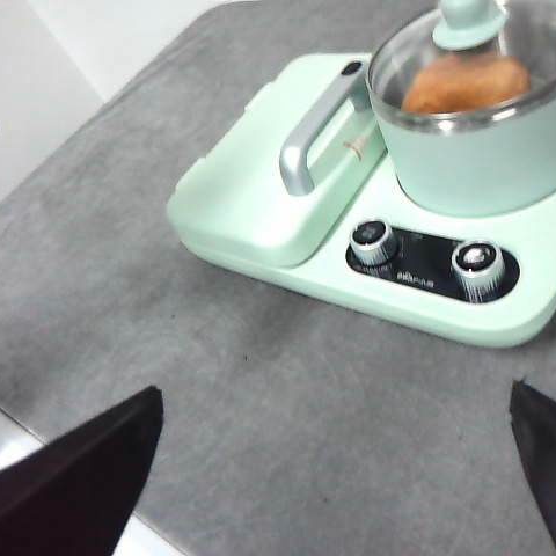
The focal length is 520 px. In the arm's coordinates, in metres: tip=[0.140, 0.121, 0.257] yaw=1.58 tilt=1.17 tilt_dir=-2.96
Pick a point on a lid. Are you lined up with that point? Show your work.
Lid: at (480, 48)
Spot straight below the gripper: below the image
Error right in the image ≈ 0.075 m
Error up in the image ≈ 0.296 m
Image right, in the arm's axes = (cos(yaw), sin(yaw)) = (cos(1.58), sin(1.58)) = (-0.009, 1.000)
Image up, in the arm's axes = (-sin(yaw), cos(yaw)) = (-1.000, -0.009)
Move = error right · image right + error up · image up = 0.075 · (-0.009, 1.000) + 0.296 · (-1.000, -0.009) = (-0.297, 0.072) m
Goal = tip + move = (0.140, 0.121) + (-0.297, 0.072) = (-0.157, 0.193) m
Length of the move = √((-0.297)² + 0.072²) = 0.306 m
Lined up (within 0.02 m)? 0.306 ≥ 0.02, so no
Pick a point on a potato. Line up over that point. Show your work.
Potato: at (465, 81)
Spot straight below the gripper: below the image
Error right in the image ≈ 0.060 m
Error up in the image ≈ 0.282 m
Image right, in the arm's axes = (cos(yaw), sin(yaw)) = (cos(1.58), sin(1.58)) = (-0.009, 1.000)
Image up, in the arm's axes = (-sin(yaw), cos(yaw)) = (-1.000, -0.009)
Move = error right · image right + error up · image up = 0.060 · (-0.009, 1.000) + 0.282 · (-1.000, -0.009) = (-0.283, 0.057) m
Goal = tip + move = (0.140, 0.121) + (-0.283, 0.057) = (-0.143, 0.178) m
Length of the move = √((-0.283)² + 0.057²) = 0.289 m
Lined up already (within 0.02 m)? 0.289 ≥ 0.02, so no
